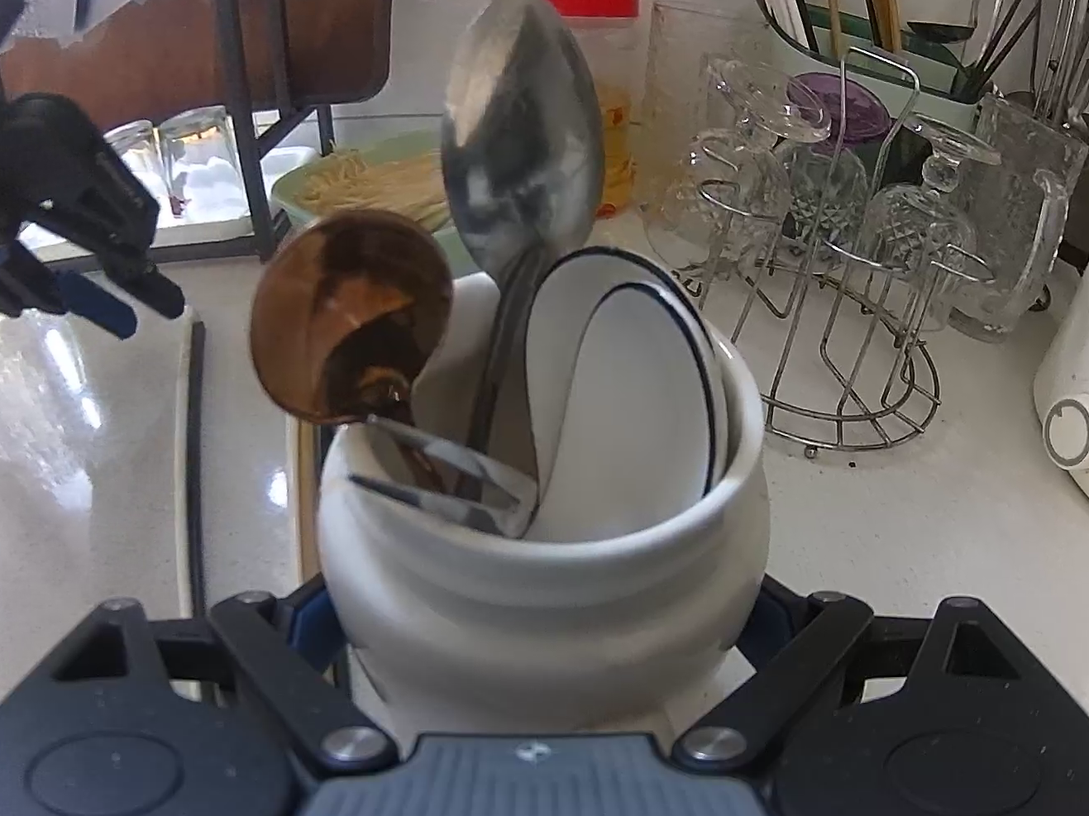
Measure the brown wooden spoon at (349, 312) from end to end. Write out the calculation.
Real span ≈ 2.7 cm
Endpoints: (310, 422), (385, 212)
Span in pixels = sqrt((385 - 310)^2 + (422 - 212)^2) = 223 px
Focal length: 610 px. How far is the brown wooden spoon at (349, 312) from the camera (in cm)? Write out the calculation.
Depth = focal length * real span / span in pixels = 610 * 2.7 / 223 = 7.4 cm
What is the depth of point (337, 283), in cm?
7.0
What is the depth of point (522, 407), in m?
0.09
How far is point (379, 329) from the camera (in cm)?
7.3
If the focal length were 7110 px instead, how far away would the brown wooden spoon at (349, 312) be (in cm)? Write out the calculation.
Depth = focal length * real span / span in pixels = 7110 * 2.7 / 223 = 86.1 cm
